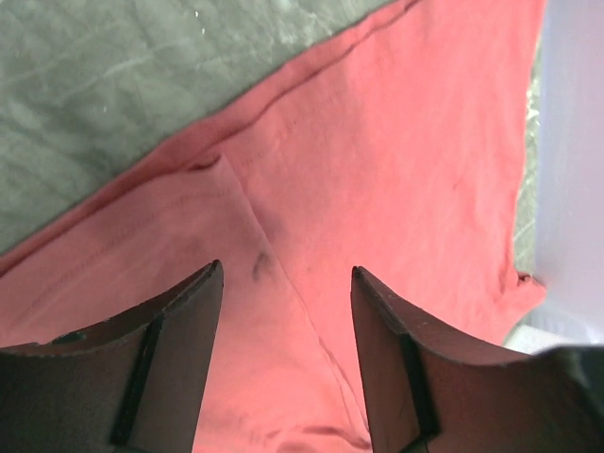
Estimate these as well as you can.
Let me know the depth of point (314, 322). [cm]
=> 25.7 cm
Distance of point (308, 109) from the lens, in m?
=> 0.174 m
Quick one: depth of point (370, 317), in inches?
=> 4.3 in
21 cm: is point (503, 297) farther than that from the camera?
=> Yep
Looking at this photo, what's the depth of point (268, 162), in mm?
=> 175 mm
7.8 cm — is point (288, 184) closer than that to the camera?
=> Nope
